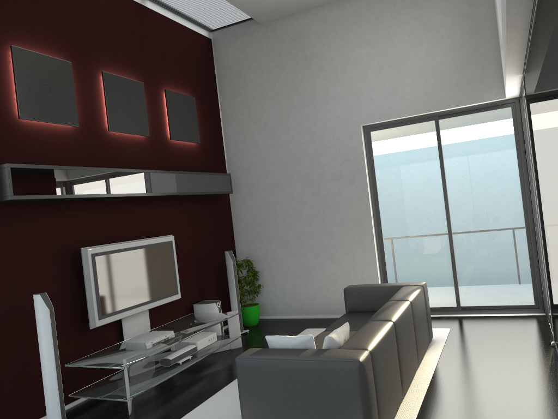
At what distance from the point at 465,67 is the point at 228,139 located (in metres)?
3.61

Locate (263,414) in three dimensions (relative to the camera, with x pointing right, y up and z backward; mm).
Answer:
(-104, -1373, -3243)

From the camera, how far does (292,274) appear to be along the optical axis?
7323 millimetres

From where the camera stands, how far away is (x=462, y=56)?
6.17m

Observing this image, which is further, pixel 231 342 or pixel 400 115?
pixel 400 115

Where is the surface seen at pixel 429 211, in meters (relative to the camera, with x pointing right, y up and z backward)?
(2.03, -0.03, -6.53)

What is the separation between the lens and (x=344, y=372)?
2999 mm

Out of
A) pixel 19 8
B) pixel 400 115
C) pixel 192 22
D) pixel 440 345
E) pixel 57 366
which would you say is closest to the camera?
pixel 57 366

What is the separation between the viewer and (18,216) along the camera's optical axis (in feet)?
14.3

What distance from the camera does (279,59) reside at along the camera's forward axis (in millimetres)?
7260

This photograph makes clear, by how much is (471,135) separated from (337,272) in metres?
2.61

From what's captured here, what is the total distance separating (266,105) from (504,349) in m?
4.62

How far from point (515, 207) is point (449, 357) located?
93.9 inches

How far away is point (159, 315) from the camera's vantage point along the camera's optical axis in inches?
234

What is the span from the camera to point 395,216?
673 cm

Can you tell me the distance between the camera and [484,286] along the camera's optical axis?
6.30 m

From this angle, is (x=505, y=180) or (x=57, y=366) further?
(x=505, y=180)

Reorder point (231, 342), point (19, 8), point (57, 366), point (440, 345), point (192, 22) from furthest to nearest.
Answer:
point (192, 22) > point (231, 342) > point (440, 345) > point (19, 8) > point (57, 366)

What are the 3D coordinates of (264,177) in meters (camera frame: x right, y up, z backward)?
(-0.23, 0.49, -7.45)

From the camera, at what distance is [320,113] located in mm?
7021

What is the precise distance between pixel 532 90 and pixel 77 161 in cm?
431

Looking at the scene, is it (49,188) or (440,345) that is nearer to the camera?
(49,188)

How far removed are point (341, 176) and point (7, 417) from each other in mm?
4817
